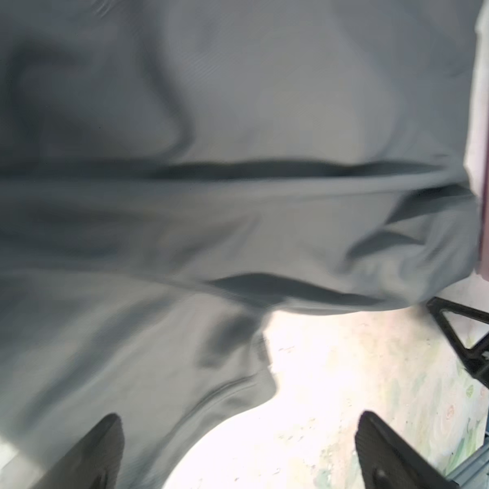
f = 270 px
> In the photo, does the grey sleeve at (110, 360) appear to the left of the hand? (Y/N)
Y
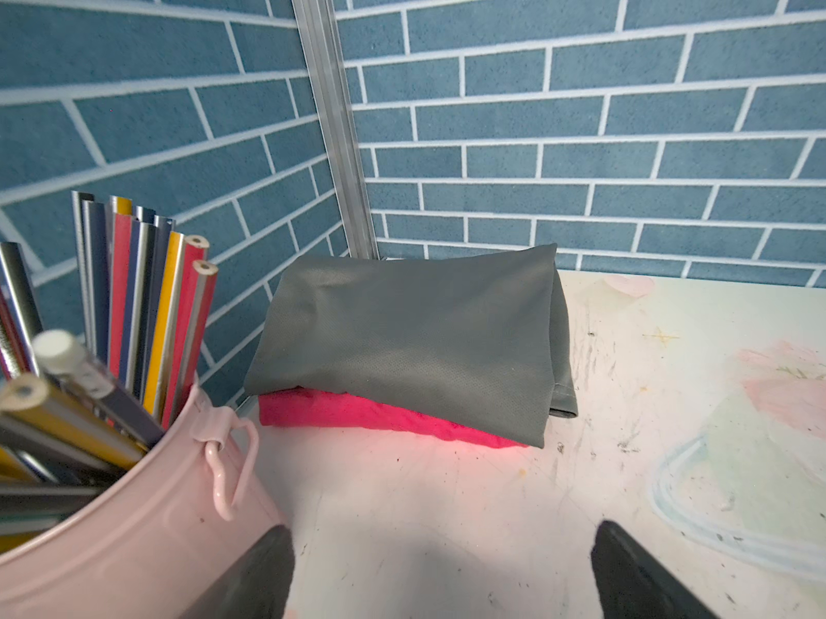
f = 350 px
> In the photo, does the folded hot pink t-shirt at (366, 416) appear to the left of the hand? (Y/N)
Y
